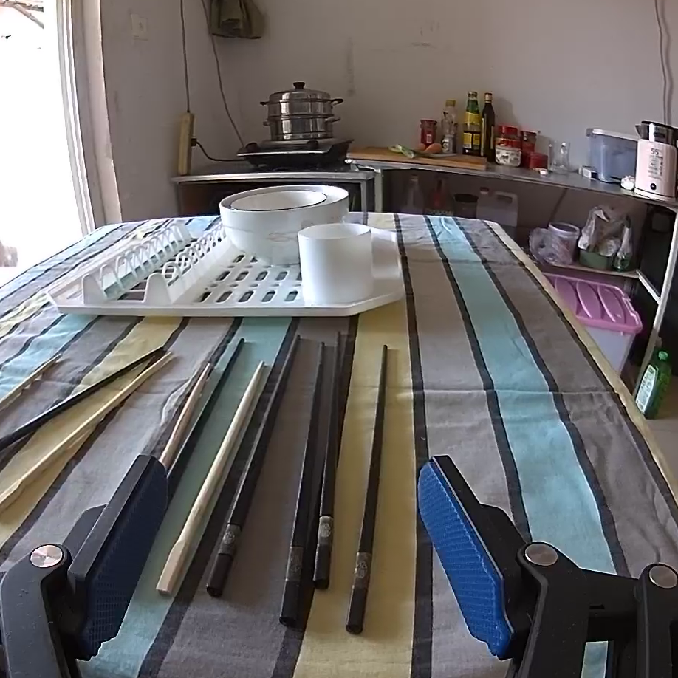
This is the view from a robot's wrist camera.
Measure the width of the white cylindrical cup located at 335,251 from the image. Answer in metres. Roughly 0.064 m.
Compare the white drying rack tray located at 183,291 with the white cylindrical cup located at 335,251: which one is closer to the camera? The nearer one is the white cylindrical cup.
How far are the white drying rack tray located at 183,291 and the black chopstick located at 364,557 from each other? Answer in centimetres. I'd say 35.0 cm.
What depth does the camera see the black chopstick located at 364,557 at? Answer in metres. Roughly 0.187 m.
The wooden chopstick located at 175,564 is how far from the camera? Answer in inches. Close to 7.4 in.
